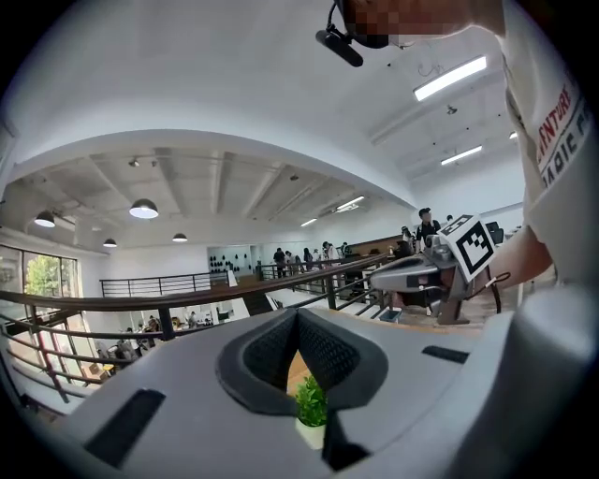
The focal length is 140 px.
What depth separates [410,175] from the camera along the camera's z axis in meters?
3.80

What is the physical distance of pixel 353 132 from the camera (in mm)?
2158

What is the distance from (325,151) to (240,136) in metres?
1.00

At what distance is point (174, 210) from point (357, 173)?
5.80 metres

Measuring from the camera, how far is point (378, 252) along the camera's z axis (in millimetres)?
5029

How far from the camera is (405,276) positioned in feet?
0.53

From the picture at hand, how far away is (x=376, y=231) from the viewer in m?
5.02

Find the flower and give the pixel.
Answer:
[312,401]

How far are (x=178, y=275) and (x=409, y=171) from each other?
9.16 meters

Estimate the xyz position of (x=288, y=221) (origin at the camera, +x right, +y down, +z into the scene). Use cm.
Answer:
(-39.1, -88.4, 651.3)

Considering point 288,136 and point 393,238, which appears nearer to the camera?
point 288,136

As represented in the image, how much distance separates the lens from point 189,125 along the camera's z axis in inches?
28.62

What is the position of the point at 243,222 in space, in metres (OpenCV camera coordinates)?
(-2.392, -0.812, 6.094)

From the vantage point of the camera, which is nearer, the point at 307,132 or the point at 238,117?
the point at 238,117

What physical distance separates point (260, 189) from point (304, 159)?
3377 mm

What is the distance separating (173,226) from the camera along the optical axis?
4.56 m

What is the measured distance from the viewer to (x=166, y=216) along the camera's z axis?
437.4 centimetres

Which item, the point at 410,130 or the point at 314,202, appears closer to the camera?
the point at 410,130
